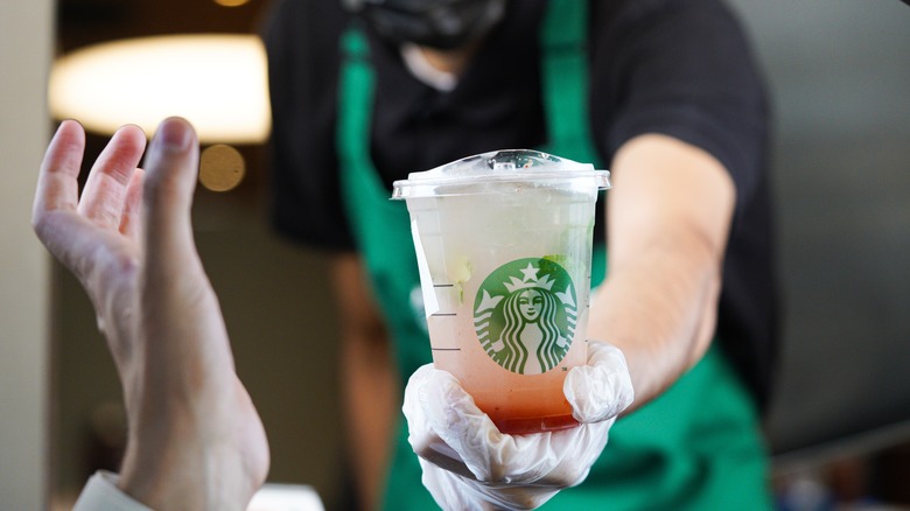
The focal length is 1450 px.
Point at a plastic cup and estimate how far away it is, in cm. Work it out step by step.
Pixel: (506, 278)
Opposite edges: (495, 152), (523, 432)
Size in the image = √((523 - 495)² + (432 - 152)²) = 281 px
Physical size ≈ 12.8 cm
Distance = focal length · physical size / size in the image = 1450 · 12.8 / 281 = 66.0 cm
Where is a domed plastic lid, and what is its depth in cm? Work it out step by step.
Pixel: (499, 175)
Opposite edges: (392, 184), (609, 173)
Size in the image = √((609 - 392)² + (184 - 173)²) = 217 px
Physical size ≈ 10.0 cm
Distance = focal length · physical size / size in the image = 1450 · 10.0 / 217 = 66.8 cm
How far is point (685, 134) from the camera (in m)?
0.910
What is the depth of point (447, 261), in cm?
66.6
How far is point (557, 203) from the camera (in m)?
0.668
